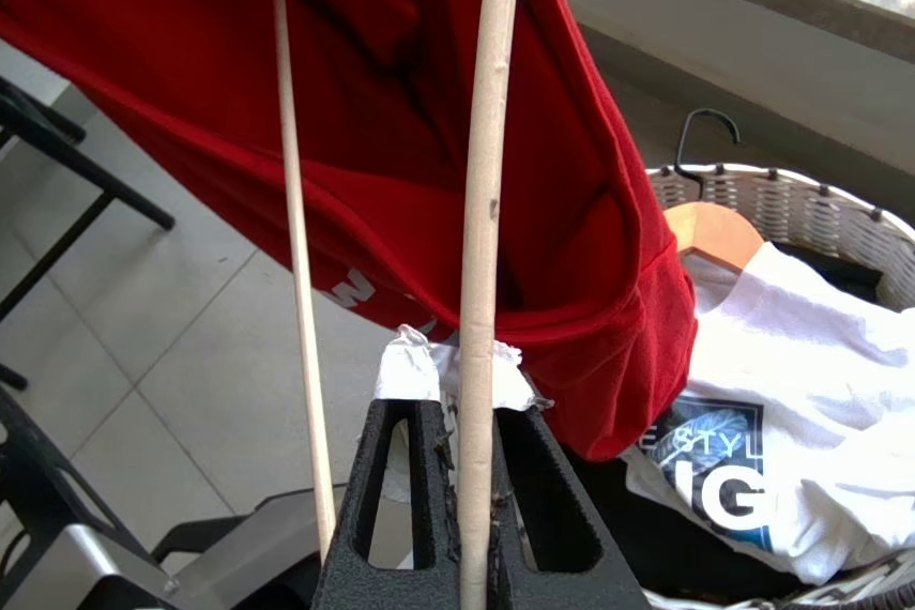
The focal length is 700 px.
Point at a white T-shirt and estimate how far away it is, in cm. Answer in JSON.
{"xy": [824, 425], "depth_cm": 45.9}
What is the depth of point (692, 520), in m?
0.49
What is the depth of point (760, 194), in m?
0.56
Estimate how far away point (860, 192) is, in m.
0.83
